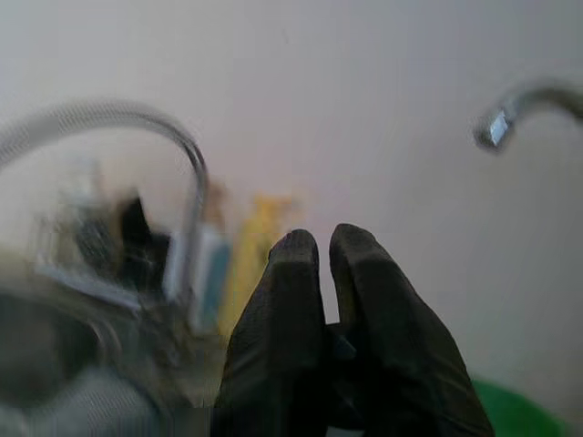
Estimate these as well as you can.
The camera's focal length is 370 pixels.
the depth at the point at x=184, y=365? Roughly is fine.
Approximately 375 millimetres.

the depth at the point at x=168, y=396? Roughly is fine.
Depth: 316 millimetres.

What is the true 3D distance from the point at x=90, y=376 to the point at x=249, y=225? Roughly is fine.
About 223 millimetres apart.

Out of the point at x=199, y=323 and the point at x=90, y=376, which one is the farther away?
It would be the point at x=199, y=323.

